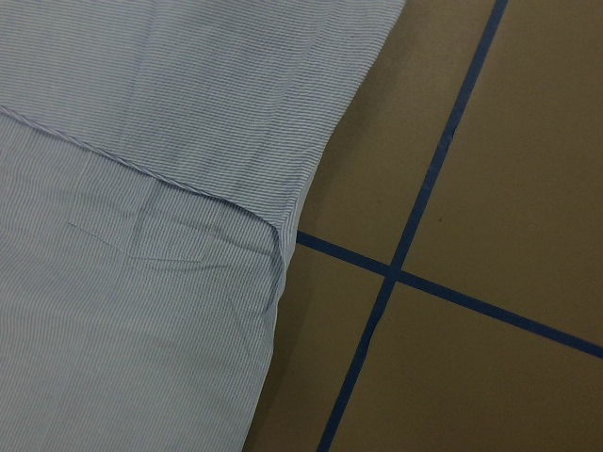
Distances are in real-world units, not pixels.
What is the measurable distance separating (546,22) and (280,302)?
33.1cm

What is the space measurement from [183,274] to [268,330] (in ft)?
0.270

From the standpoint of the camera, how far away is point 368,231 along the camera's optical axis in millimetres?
367

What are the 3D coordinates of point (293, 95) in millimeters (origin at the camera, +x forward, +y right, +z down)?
(352, -7, -104)

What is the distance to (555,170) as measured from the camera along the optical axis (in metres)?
0.375

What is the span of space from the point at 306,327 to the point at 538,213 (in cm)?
22.2

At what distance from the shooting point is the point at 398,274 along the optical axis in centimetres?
36.8

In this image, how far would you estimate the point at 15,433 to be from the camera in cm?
34.7

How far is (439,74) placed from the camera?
0.368m

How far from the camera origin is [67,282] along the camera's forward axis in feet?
1.134

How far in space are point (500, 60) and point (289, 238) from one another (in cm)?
23.5

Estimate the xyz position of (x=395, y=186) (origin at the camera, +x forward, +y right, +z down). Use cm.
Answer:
(36.7, 7.8, -3.2)

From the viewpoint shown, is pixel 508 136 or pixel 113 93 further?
pixel 508 136

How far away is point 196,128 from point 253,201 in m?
0.075

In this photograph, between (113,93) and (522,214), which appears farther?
(522,214)

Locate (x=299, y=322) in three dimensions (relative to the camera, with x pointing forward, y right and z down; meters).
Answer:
(0.364, -0.003, 0.082)

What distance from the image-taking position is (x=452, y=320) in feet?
1.220

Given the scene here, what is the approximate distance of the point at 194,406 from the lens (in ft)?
1.172

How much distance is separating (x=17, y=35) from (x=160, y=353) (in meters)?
0.277

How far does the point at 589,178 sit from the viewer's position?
0.377 metres
